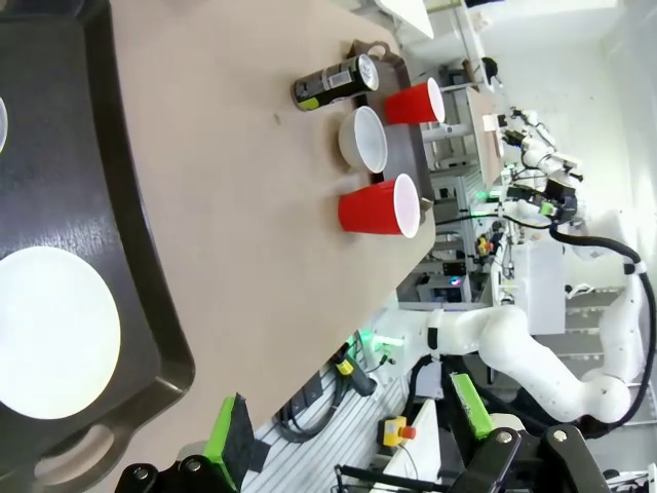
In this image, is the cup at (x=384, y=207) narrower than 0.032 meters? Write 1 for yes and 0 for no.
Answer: 0
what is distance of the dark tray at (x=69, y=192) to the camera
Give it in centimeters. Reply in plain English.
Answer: Along the camera's viewing axis, the dark tray at (x=69, y=192) is 25 centimeters out.
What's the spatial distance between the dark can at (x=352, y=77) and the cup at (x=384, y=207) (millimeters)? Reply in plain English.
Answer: As the crow flies, the dark can at (x=352, y=77) to the cup at (x=384, y=207) is 191 millimeters.
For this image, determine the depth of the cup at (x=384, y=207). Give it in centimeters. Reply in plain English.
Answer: The cup at (x=384, y=207) lies at roughly 53 centimeters from the camera.
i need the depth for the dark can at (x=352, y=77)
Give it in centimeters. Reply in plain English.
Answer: The distance from the camera to the dark can at (x=352, y=77) is 44 centimeters.
